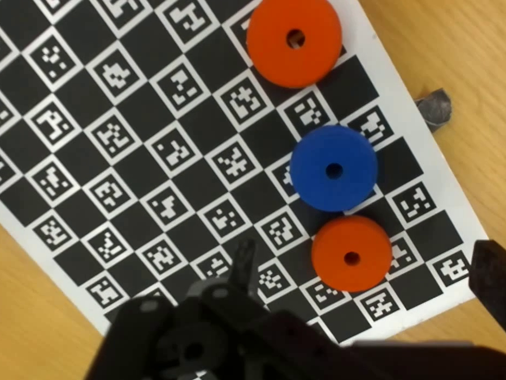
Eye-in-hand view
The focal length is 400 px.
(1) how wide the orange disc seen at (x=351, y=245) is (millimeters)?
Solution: 37 mm
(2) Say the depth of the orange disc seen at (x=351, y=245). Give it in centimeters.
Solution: 18.0 cm
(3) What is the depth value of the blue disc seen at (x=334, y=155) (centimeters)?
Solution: 16.8 cm
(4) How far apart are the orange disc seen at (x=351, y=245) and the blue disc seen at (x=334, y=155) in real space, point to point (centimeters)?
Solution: 4.2 cm
